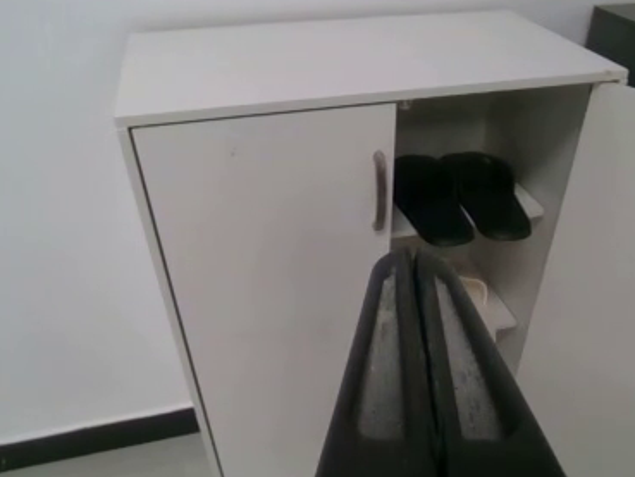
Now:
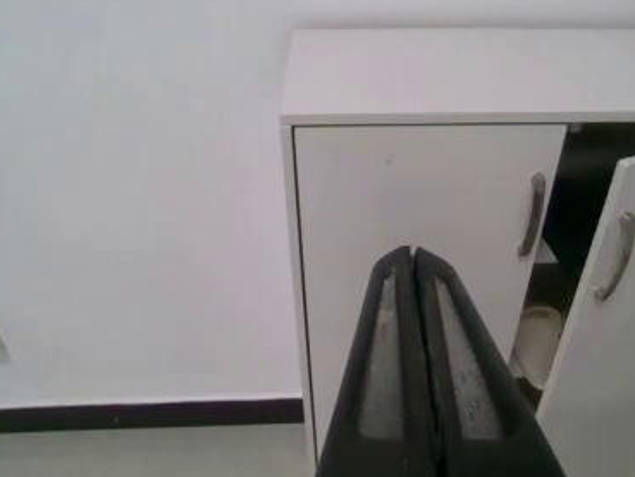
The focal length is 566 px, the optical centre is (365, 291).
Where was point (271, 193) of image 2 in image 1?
[135, 202]
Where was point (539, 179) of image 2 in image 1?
[380, 157]
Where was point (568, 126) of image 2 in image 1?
[398, 104]
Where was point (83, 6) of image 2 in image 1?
out of view
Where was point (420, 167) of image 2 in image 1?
[265, 157]
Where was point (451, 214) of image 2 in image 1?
[304, 199]
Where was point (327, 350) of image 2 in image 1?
[206, 348]
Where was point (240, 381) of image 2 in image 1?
[134, 399]
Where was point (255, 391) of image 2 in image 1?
[153, 407]
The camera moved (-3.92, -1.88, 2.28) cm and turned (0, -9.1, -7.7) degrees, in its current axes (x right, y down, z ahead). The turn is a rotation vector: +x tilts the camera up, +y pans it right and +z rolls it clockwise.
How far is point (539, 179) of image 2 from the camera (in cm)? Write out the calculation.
Match in image 1: (380, 157)
Lens distortion: small
Corrected for the turn = (380, 157) rotated by (0, 9.1, 7.7) degrees = (489, 164)
Parallax in x = 489 - 539 = -50 px
Pixels from centre = 489 - 365 = 124 px
Depth = (focal length * move right - pixels from centre * move ahead) / parallax = (566 * (-3.92) - 124 * 2.28) / (-50) = (-2218.72 - 282.72) / (-50) = -2501.44 / (-50) = 50.0 cm
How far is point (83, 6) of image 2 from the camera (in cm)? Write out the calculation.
Match in image 1: out of view, so can't triangulate
Depth ~ 62.5 cm
